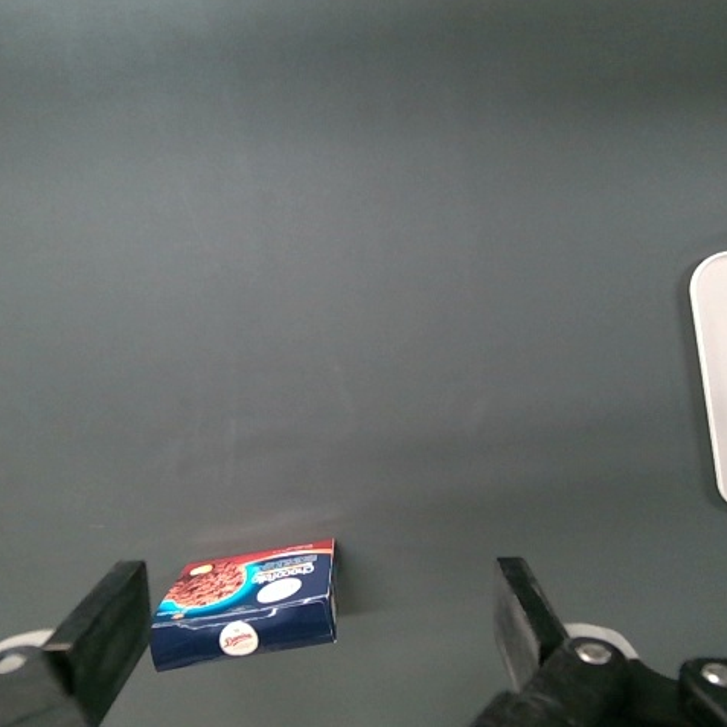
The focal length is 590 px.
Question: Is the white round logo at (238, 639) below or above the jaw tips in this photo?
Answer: below

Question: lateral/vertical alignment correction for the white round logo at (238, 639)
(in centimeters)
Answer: 7.3 to the left / 18.2 down

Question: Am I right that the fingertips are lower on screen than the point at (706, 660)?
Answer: no

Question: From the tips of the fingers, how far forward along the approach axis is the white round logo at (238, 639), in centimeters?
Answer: 23.2

